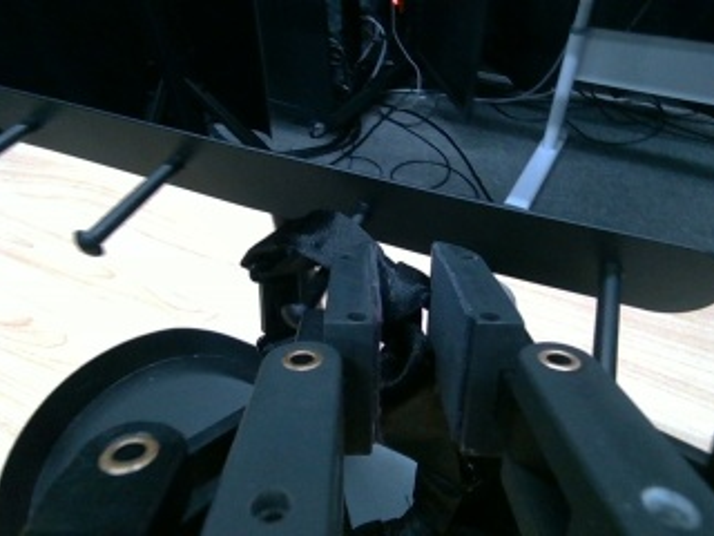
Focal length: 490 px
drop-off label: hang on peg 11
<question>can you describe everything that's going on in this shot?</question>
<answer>a dark two-jawed gripper reaches over a light wood-grain surface toward a floppy black item, with a black bar with pegs sticking out of it just beyond. a round black dish-like thing sits at the lower left. in the background there's a grey floor with tangled cables and a pale metal leg.</answer>
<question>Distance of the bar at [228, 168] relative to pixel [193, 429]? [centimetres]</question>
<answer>19.7</answer>
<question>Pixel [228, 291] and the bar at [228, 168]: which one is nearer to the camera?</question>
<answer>bar at [228, 168]</answer>
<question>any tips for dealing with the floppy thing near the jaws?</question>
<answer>grip it firmly by a thick part and move slowly so its loose folds don't snag.</answer>
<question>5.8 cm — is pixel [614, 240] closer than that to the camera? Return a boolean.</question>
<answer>False</answer>
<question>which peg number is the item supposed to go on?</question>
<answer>peg 11</answer>
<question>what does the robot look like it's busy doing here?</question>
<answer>it seems to be handling a dark, strappy item at a black rack with pegs, either hanging it up or taking it off.</answer>
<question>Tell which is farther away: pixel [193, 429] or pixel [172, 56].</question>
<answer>pixel [172, 56]</answer>
